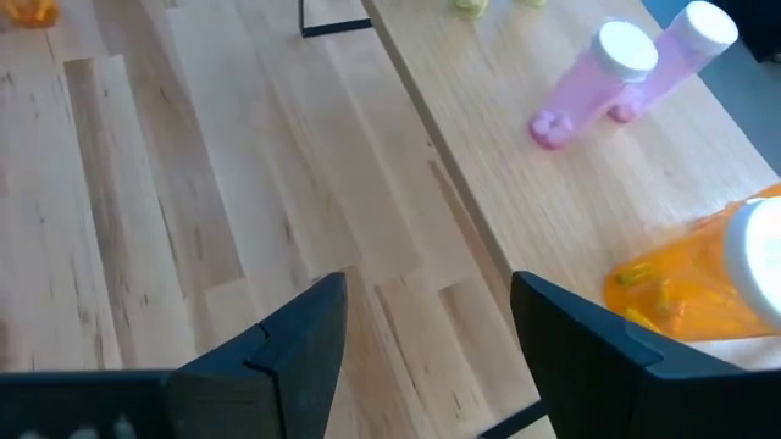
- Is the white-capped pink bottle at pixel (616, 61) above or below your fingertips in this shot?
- above
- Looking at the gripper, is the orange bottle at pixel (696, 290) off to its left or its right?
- right
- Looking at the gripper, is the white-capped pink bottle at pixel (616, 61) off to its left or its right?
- right
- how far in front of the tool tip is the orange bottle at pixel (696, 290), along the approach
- 38 mm
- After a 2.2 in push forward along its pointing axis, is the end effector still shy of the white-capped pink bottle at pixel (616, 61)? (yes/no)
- yes
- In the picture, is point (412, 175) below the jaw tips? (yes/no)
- no
